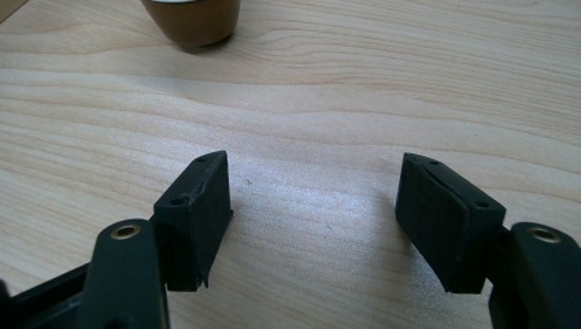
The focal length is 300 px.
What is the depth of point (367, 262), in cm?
9.8
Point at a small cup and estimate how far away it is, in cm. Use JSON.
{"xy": [196, 22], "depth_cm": 12.4}
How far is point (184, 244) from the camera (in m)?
0.061
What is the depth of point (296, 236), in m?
0.102
